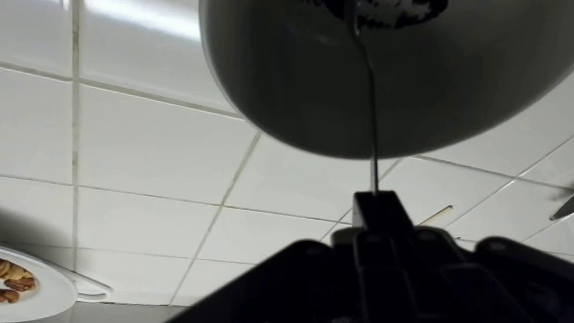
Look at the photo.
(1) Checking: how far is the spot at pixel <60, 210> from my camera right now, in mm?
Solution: Estimated at 361 mm.
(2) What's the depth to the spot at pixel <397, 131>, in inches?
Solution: Depth: 8.5 in.
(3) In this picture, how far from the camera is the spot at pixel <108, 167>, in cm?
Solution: Looks like 31.5 cm.
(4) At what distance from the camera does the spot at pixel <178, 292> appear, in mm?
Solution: About 527 mm from the camera.
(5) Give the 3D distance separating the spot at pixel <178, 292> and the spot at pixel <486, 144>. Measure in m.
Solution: About 0.393 m, straight-line.
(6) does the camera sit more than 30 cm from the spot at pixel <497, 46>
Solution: No.
